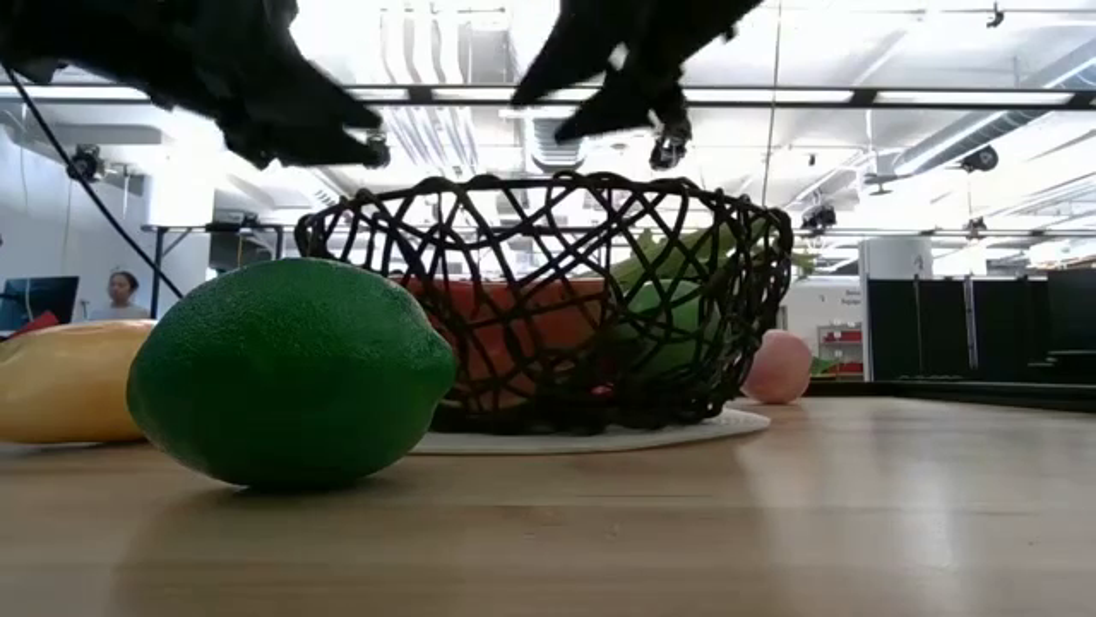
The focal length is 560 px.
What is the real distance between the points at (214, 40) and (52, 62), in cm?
16.2
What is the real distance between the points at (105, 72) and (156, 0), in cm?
5.6
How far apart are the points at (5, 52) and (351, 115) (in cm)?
19.8
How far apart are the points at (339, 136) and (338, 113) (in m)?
0.087
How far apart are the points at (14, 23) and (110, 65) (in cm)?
5.0
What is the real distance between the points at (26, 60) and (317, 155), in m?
0.169
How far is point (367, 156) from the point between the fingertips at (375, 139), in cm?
3.7
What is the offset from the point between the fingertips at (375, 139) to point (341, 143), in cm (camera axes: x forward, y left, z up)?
2.9, 3.6, 0.6
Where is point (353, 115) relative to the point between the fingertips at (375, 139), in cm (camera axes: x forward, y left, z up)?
-4.6, 0.0, 0.1
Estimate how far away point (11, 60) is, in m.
0.330
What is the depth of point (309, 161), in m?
0.432
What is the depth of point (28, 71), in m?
0.342
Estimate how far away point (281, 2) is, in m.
0.386
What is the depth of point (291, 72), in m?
0.341
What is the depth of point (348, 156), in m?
0.432
